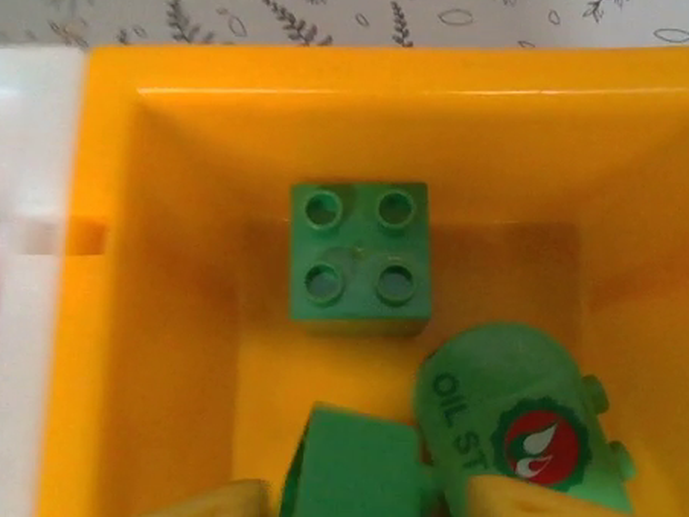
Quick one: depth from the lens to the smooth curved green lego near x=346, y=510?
Depth: 79 mm.
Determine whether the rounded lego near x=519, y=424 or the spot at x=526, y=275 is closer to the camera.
The rounded lego near x=519, y=424, it seems.
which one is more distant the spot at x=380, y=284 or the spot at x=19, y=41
The spot at x=19, y=41 is further.
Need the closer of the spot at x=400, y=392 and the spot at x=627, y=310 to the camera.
It looks like the spot at x=627, y=310 is nearer.
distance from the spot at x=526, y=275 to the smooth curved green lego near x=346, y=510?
That's roughly 107 mm.
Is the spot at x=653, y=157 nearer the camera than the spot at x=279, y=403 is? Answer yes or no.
yes
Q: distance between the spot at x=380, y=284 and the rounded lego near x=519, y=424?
Just about 44 mm.
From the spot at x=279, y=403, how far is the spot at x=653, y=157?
It comes to 112 mm.
